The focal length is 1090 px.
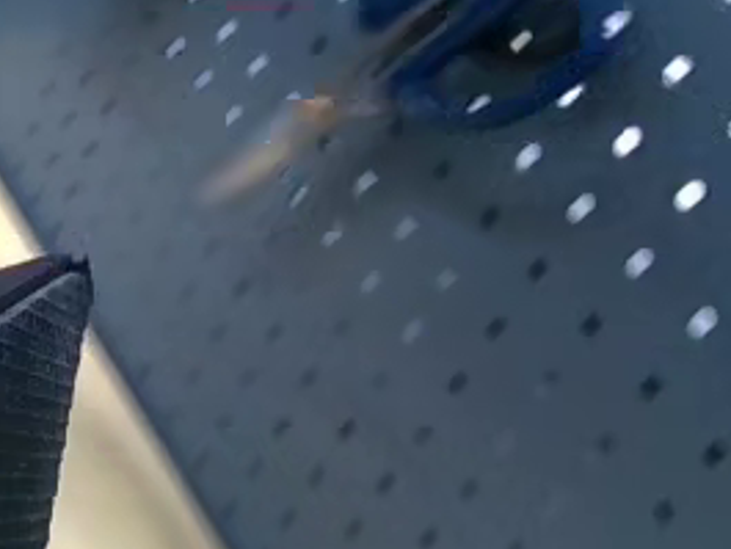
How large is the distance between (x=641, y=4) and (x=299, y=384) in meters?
0.17

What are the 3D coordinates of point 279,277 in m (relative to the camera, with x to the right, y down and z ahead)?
(-0.029, 0.001, 0.375)

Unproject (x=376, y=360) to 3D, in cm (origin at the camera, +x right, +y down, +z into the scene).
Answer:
(0.3, 2.6, 34.5)

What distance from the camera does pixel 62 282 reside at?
96 millimetres

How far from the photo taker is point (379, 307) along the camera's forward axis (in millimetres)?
343

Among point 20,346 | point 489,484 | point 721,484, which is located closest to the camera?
point 20,346

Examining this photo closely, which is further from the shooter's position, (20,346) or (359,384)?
(359,384)

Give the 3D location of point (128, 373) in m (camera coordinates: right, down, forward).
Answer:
(-0.096, 0.040, 0.442)

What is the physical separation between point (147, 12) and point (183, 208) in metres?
0.08

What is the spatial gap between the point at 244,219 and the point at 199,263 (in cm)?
3.2

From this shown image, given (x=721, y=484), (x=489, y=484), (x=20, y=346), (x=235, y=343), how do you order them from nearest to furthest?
(x=20, y=346), (x=721, y=484), (x=489, y=484), (x=235, y=343)

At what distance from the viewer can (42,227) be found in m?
0.49

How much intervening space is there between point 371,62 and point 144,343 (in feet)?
0.53

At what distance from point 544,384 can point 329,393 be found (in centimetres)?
8.7

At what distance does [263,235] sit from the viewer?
380mm

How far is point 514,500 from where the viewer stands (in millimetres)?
312

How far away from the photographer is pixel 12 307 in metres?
0.09

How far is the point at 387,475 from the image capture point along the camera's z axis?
34.6 cm

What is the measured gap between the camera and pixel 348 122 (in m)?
0.34

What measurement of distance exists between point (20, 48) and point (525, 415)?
31.6 centimetres

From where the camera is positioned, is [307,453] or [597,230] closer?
[597,230]

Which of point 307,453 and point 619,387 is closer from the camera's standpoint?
point 619,387

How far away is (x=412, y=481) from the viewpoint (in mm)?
339
